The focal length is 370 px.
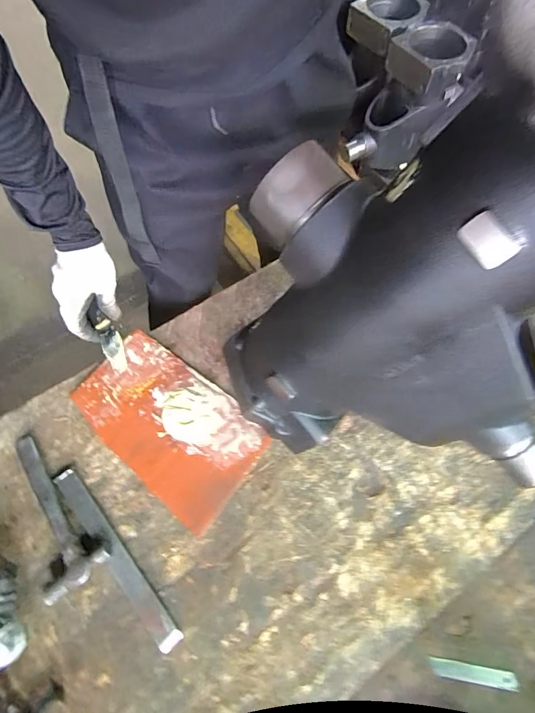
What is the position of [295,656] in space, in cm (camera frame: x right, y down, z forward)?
(3.5, 37.3, 46.4)

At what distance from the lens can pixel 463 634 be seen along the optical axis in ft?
1.520

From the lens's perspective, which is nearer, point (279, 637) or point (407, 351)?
point (407, 351)

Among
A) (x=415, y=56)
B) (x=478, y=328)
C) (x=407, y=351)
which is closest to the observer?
(x=478, y=328)

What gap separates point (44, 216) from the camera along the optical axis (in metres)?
0.428

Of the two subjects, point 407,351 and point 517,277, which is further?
point 407,351

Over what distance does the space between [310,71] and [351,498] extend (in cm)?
56.0

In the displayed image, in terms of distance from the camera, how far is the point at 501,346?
30.5 centimetres

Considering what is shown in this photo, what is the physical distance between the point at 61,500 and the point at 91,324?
257 millimetres

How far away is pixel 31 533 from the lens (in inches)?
20.92

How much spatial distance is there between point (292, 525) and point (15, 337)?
115.2 centimetres

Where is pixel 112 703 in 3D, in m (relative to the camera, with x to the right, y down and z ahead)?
(-0.188, 0.421, 0.453)

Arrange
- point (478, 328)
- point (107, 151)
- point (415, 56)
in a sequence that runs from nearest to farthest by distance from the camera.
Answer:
point (478, 328)
point (107, 151)
point (415, 56)

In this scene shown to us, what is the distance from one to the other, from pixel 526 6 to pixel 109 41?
1.070 feet

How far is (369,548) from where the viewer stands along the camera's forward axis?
51.1 cm

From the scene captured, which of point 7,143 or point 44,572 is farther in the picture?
point 44,572

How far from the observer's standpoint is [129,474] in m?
0.559

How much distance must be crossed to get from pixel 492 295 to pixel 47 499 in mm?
597

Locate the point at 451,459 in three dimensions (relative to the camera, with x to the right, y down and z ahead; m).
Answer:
(0.274, 0.153, 0.557)

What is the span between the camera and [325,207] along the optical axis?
345 millimetres

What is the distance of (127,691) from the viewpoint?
18.01 inches

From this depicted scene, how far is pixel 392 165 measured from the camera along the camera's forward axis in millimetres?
1162

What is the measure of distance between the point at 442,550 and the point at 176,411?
42.2cm
